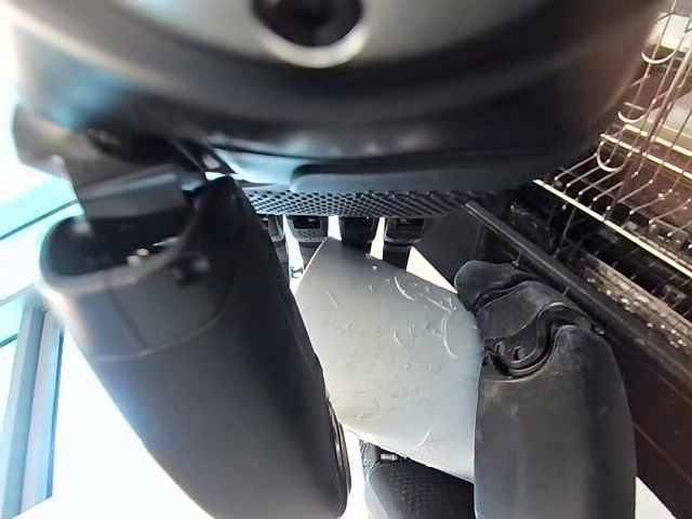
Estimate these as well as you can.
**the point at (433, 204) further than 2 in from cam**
yes

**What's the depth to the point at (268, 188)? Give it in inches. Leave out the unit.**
3

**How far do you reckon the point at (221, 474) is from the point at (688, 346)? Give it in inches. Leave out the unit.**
16

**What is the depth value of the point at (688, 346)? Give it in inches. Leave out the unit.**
11

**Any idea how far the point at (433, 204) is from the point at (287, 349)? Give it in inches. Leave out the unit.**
2

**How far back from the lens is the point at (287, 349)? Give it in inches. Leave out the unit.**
3

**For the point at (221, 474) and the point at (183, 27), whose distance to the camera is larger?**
point at (221, 474)

